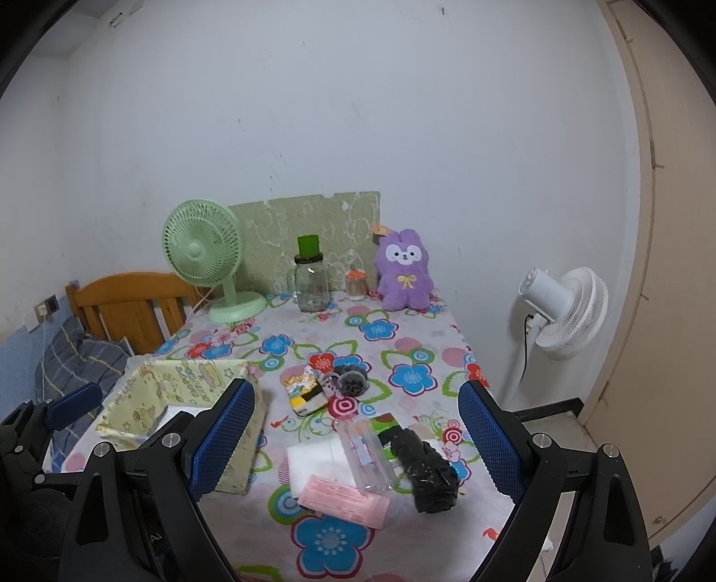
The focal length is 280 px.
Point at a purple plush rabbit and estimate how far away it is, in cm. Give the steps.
Pixel: (405, 271)
Endpoints: (378, 273), (429, 267)
Apparent span = √((429 − 378)² + (273 − 267)²) = 51 px
Actual span ≈ 13.0 cm
Depth = focal length × actual span ÷ apparent span = 280 × 13.0 ÷ 51 = 71.4 cm
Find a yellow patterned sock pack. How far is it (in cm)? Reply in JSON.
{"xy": [304, 389], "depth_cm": 39.4}
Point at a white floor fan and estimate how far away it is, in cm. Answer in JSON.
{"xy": [559, 313], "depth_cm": 61.4}
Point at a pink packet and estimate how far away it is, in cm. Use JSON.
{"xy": [344, 498], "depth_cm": 24.0}
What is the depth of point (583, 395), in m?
1.011
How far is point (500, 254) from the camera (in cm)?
75.7
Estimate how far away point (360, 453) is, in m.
0.274
